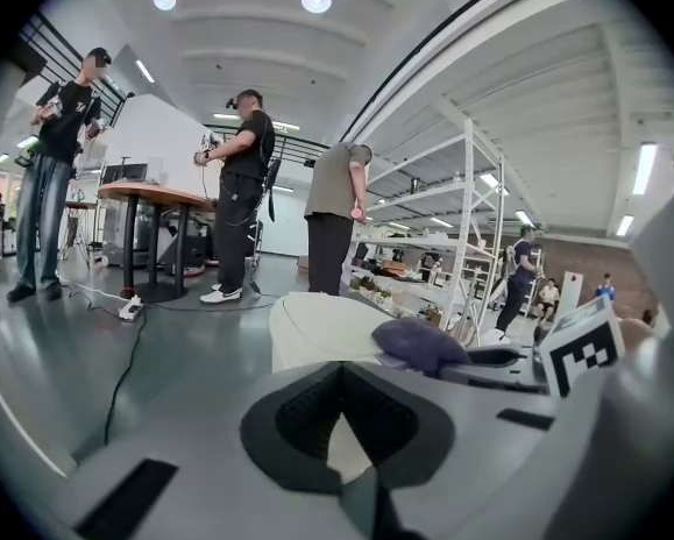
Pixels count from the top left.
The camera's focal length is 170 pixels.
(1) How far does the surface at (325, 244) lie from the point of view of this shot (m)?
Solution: Roughly 1.339 meters.
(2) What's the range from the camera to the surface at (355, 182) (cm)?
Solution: Roughly 123.8 centimeters.
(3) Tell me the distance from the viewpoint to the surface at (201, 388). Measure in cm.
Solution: Roughly 44.8 centimeters.
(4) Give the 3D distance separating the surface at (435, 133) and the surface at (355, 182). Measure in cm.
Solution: Roughly 220.2 centimeters.
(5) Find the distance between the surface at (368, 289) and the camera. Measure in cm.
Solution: Roughly 275.3 centimeters.
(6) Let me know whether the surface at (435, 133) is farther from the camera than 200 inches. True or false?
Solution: False.
